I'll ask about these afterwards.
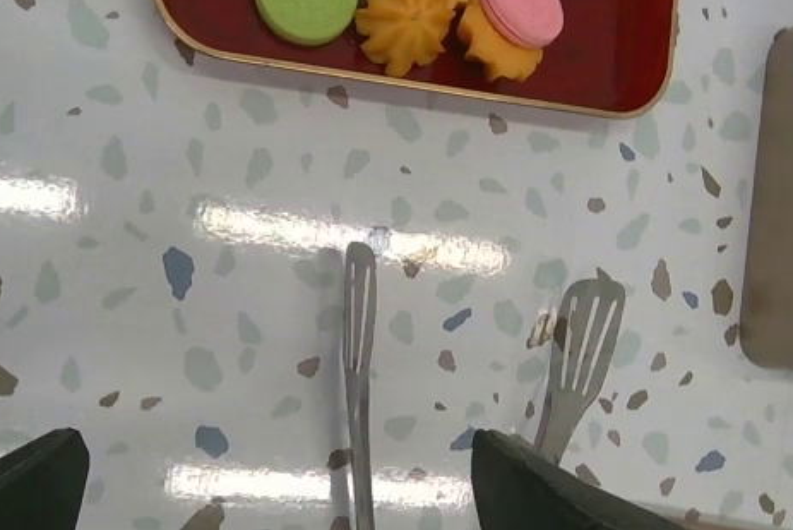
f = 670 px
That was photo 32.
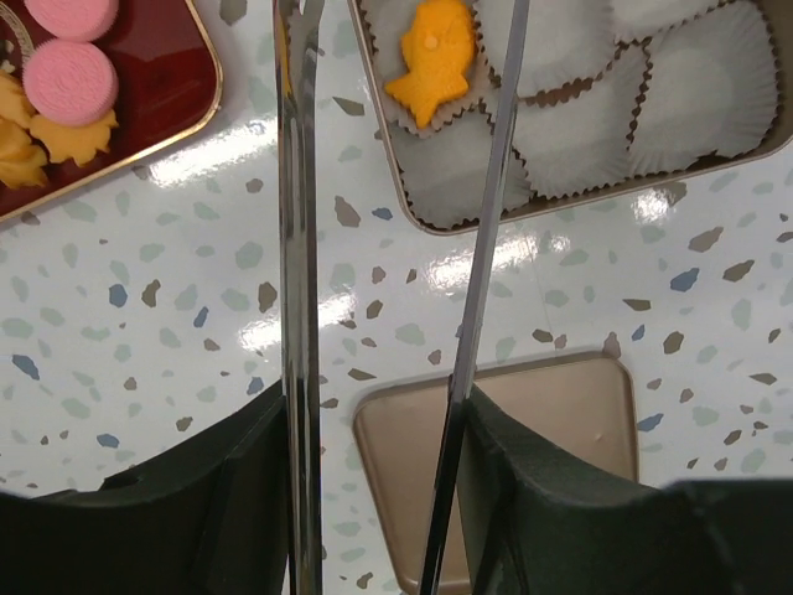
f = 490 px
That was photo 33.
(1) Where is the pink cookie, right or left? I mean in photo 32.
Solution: Right.
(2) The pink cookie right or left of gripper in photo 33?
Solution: Left.
